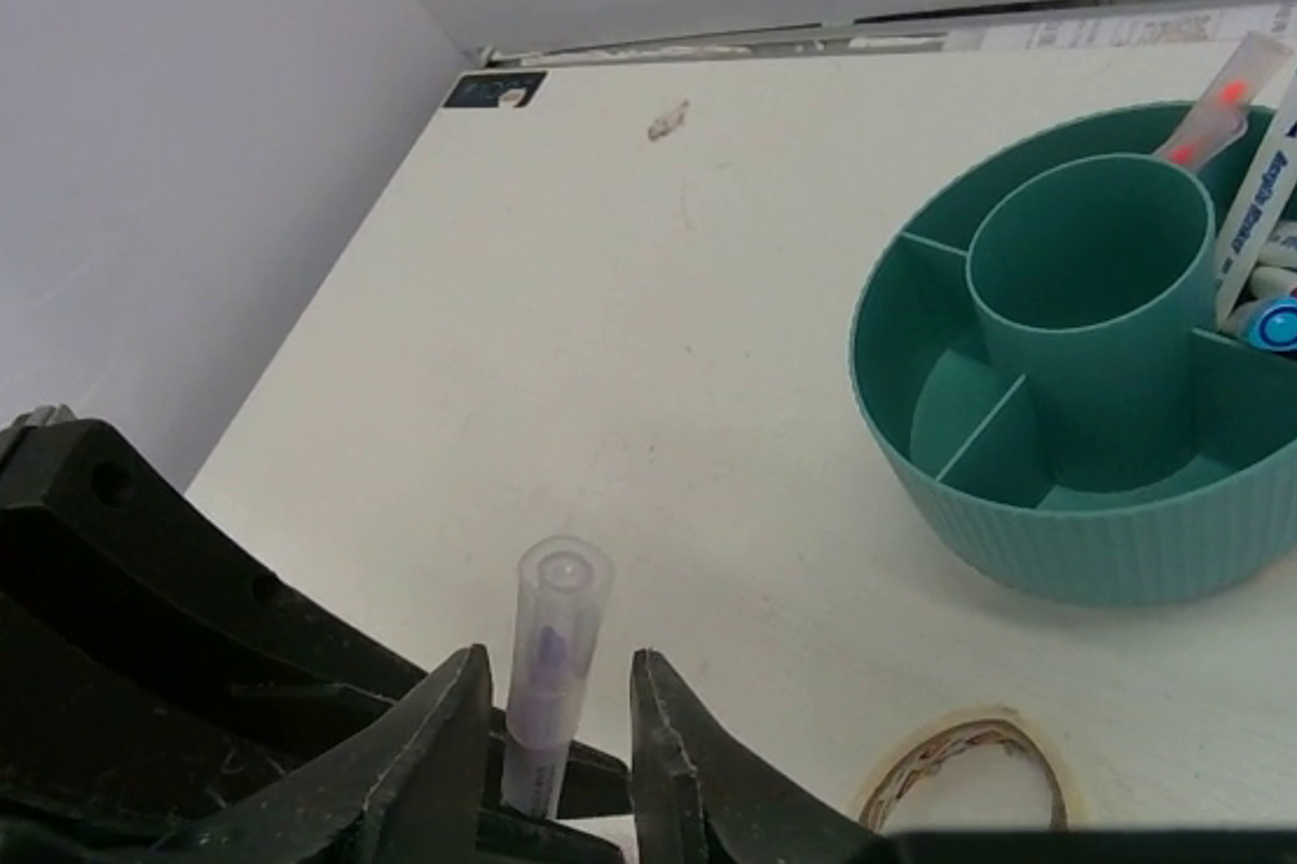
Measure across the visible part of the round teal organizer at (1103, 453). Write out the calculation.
True size ≈ 16.2 cm
Edge pixels: (1032, 139), (1153, 603)
Apparent size = √((1153 − 1032)² + (603 − 139)²) = 480 px
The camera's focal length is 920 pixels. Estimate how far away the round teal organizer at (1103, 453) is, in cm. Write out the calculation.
Depth = focal length × true size / apparent size = 920 × 16.2 / 480 = 31.1 cm
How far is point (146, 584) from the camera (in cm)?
14.3
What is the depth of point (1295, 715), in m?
0.28
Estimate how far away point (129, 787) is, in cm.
12.9
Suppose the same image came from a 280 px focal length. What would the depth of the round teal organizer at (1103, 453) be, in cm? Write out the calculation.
Depth = focal length × true size / apparent size = 280 × 16.2 / 480 = 9.4 cm
